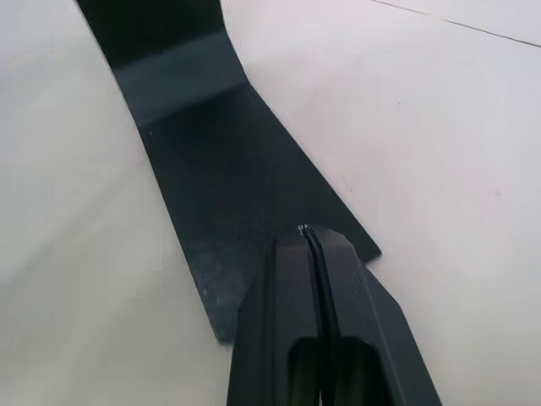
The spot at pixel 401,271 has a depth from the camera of 0.09 meters.
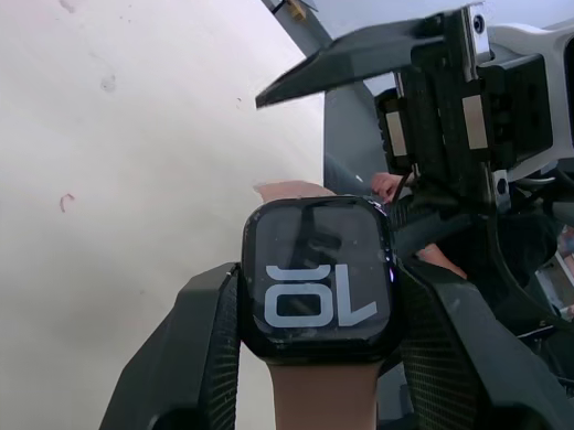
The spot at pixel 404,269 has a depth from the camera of 0.09 meters.
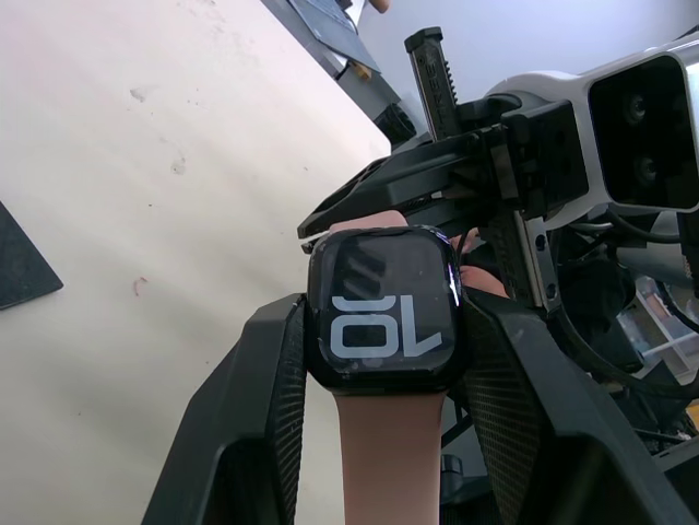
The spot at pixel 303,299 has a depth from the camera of 0.10 meters.
